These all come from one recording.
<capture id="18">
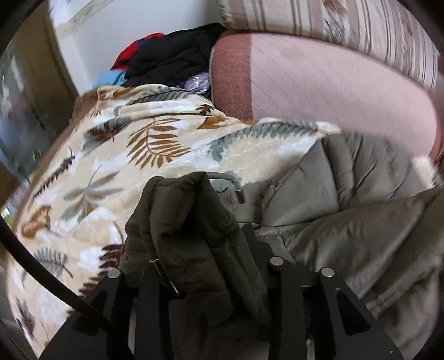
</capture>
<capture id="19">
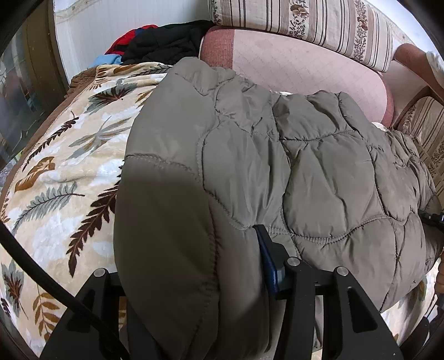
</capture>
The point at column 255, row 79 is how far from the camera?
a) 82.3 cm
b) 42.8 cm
b
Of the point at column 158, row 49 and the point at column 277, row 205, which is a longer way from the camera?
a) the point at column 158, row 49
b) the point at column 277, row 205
a
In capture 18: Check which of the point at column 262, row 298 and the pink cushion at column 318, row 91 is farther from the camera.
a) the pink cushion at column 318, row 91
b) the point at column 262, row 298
a
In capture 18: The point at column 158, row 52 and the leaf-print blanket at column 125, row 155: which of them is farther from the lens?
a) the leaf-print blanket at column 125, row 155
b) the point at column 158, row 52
b
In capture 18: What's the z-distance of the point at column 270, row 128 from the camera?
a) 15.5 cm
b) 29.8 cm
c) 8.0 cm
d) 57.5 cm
b
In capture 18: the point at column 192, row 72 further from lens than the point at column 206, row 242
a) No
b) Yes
b
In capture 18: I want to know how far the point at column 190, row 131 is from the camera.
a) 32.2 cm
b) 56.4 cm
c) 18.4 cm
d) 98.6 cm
a
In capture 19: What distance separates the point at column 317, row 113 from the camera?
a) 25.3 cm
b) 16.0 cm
b
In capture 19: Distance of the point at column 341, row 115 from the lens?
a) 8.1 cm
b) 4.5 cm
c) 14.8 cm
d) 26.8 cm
c
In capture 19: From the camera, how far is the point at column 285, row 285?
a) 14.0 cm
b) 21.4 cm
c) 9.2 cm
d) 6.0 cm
d
